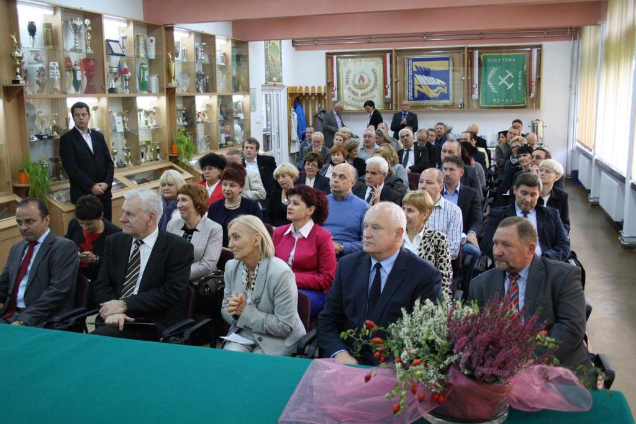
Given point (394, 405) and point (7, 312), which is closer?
point (394, 405)

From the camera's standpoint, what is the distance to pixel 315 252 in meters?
4.22

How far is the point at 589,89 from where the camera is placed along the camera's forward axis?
44.8 feet

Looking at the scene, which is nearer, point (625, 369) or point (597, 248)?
point (625, 369)

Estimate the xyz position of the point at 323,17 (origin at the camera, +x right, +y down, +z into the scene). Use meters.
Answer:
(0.13, -4.14, 12.94)

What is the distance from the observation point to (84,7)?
813cm

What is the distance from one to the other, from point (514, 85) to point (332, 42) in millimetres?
4926

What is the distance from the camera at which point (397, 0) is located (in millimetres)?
9016

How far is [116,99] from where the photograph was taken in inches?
351

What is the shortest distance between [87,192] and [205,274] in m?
3.56

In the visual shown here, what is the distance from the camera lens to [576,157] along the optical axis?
15.3m

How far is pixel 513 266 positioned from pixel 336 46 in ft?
46.5

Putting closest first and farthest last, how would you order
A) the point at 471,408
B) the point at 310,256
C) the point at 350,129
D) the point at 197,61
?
the point at 471,408
the point at 310,256
the point at 197,61
the point at 350,129

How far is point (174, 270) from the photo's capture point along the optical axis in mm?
3771

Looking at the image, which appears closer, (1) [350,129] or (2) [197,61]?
(2) [197,61]

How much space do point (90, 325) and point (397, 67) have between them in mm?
12712

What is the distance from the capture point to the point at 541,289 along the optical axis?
118 inches

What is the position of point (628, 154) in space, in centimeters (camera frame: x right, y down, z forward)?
(435, -81, 852)

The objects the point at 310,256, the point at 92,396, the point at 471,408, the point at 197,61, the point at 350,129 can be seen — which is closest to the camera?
the point at 471,408

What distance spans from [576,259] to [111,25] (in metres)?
7.01

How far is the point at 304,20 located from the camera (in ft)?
41.3

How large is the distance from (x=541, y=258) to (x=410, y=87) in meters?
13.9

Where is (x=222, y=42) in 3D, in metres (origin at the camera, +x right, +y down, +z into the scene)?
(-1.86, -3.31, 11.86)
